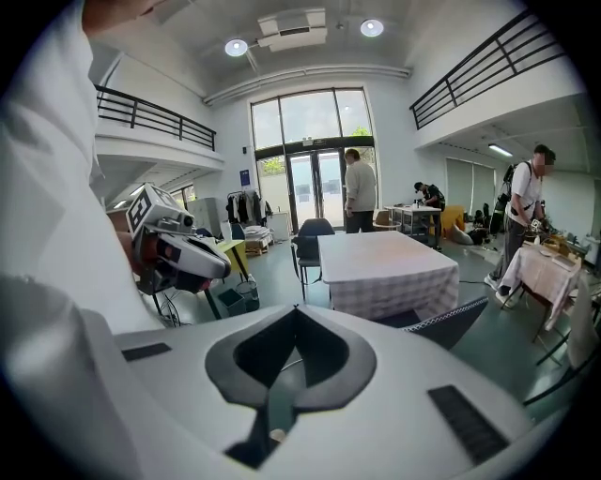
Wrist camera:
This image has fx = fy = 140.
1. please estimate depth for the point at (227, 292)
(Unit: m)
1.31
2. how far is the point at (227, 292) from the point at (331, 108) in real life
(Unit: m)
5.21
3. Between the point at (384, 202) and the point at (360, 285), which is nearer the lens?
point at (360, 285)
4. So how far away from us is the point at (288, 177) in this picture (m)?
4.12
